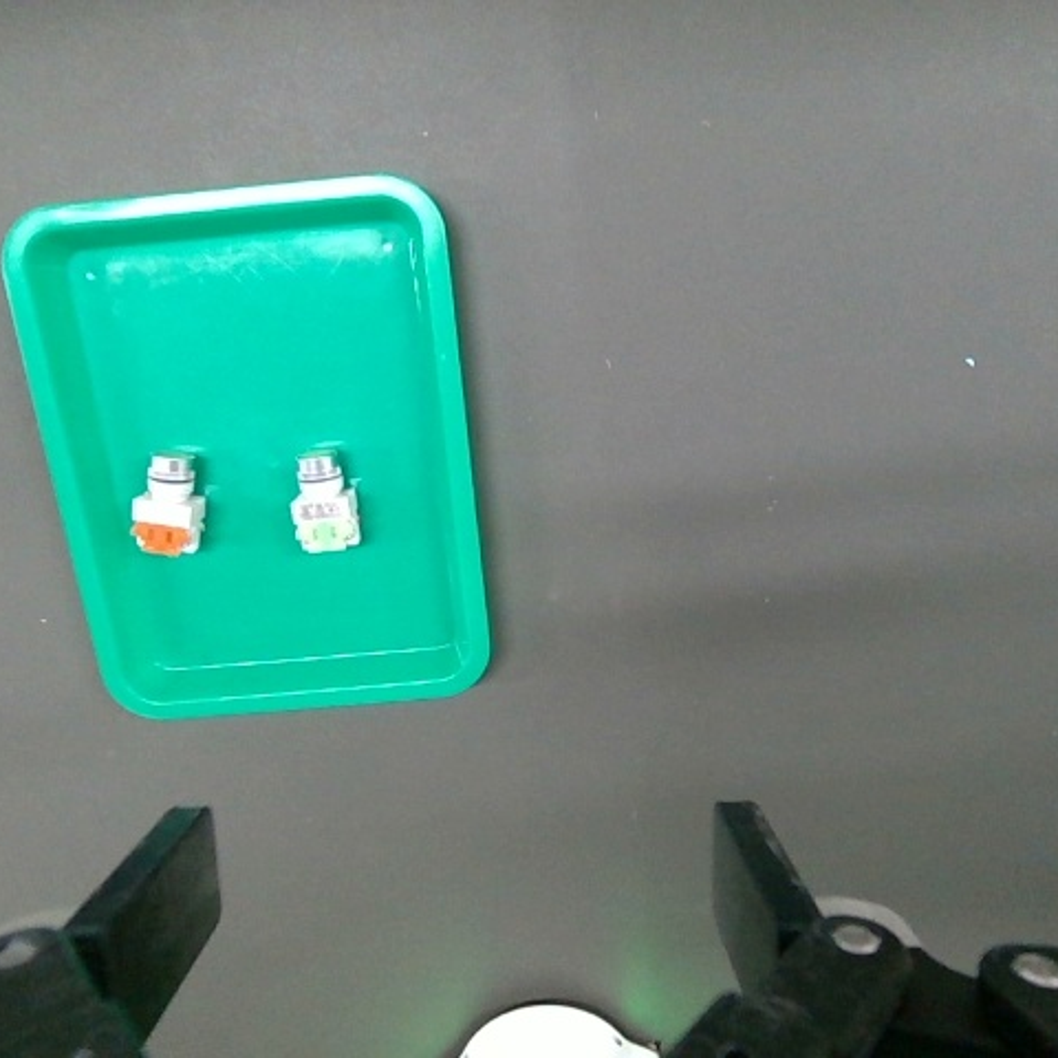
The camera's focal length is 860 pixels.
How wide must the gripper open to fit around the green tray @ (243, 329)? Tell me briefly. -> The estimated width of the green tray @ (243, 329) is 26.4 centimeters.
